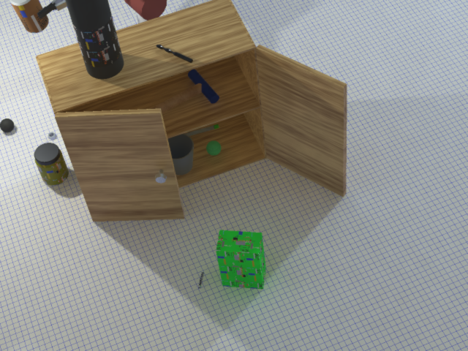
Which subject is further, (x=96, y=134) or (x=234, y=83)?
(x=234, y=83)

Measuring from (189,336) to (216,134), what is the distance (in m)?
0.607

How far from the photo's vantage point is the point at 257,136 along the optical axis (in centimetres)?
255.0

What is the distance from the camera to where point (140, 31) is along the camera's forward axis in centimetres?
227.3

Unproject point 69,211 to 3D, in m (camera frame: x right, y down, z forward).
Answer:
(-0.430, 0.094, 2.493)

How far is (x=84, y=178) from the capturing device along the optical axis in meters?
2.315

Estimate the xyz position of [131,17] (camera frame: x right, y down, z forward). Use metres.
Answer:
(-0.311, -0.483, 2.914)

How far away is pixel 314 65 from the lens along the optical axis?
8.947 feet

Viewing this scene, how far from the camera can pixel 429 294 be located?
2.255 meters

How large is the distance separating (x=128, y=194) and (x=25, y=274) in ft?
1.085

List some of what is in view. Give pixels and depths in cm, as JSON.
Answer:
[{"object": "ball", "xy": [213, 148], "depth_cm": 252.6}, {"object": "box", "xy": [241, 259], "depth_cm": 220.4}]

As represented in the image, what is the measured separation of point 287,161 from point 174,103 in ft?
1.112

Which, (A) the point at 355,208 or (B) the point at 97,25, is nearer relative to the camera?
(B) the point at 97,25

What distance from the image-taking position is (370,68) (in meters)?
2.702

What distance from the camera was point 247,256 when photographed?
7.184 feet

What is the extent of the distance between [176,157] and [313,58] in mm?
514

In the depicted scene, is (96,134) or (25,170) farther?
(25,170)

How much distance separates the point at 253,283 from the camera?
2286 millimetres
